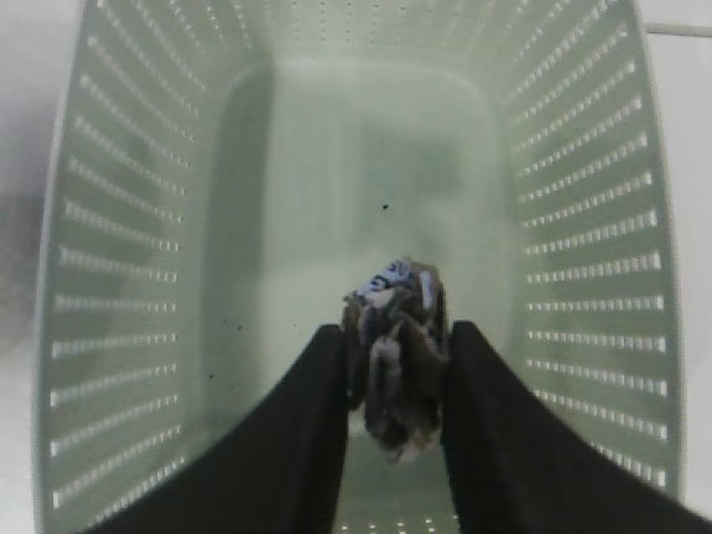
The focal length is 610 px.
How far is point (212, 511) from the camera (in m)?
0.063
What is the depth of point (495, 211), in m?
0.250
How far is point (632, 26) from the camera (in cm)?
17.5
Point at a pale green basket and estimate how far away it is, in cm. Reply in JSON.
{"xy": [113, 250], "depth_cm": 17.5}
